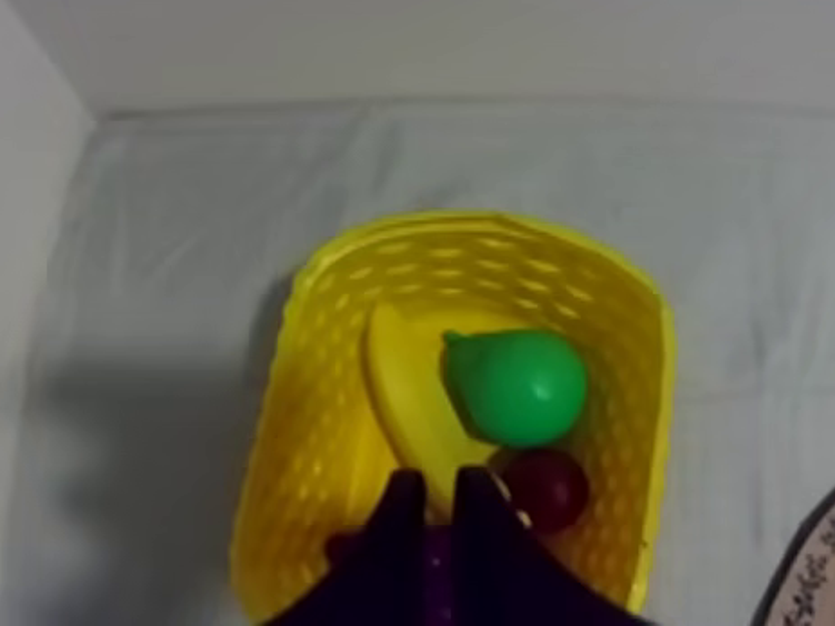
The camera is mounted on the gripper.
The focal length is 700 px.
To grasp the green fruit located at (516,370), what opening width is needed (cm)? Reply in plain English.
The green fruit located at (516,370) has a width of 7.7 cm.
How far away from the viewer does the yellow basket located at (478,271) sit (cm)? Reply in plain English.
Looking through the camera, the yellow basket located at (478,271) is about 38.6 cm away.
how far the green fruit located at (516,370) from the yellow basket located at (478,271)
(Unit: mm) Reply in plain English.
The 3D distance between the green fruit located at (516,370) and the yellow basket located at (478,271) comes to 59 mm.
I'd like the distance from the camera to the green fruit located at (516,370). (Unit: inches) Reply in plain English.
The green fruit located at (516,370) appears at a camera distance of 14.7 in.
